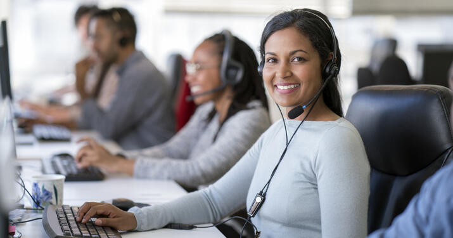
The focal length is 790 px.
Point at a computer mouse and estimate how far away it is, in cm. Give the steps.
Location: (127, 204)
Edge pixels: (111, 202), (150, 205)
Apparent span = sqrt((150 - 111)^2 + (205 - 202)^2) = 39 px
Real span: about 9.4 cm
Distance from the camera = focal length * real span / apparent span = 790 * 9.4 / 39 = 190.4 cm
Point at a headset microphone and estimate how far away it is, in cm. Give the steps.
Location: (302, 108)
Edge pixels: (289, 118), (337, 71)
Apparent span = sqrt((337 - 289)^2 + (118 - 71)^2) = 67 px
Real span: about 15.2 cm
Distance from the camera = focal length * real span / apparent span = 790 * 15.2 / 67 = 179.2 cm
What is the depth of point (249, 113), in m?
2.372
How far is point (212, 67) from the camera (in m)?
2.530
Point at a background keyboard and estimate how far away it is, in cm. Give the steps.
Location: (71, 169)
Edge pixels: (42, 160), (103, 178)
Apparent span = sqrt((103 - 42)^2 + (178 - 160)^2) = 64 px
Real span: about 18.9 cm
Distance from the camera = focal length * real span / apparent span = 790 * 18.9 / 64 = 233.3 cm
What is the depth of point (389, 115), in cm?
182.3
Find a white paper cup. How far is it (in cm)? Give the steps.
Location: (47, 190)
Edge pixels: (31, 204), (64, 175)
Apparent span = sqrt((64 - 31)^2 + (204 - 175)^2) = 44 px
Real span: about 10.5 cm
Distance from the camera = focal length * real span / apparent span = 790 * 10.5 / 44 = 188.5 cm
